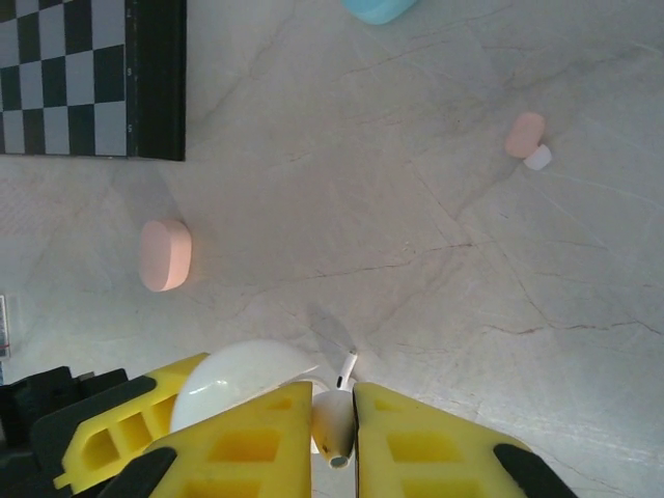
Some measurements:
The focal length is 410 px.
To approach the pink oval case at 165,254, should a gripper at the image's centre head left or right in the picture?
Answer: left
Where should a text box go to avoid covering the pink oval case at 165,254, left or right?
Answer: right
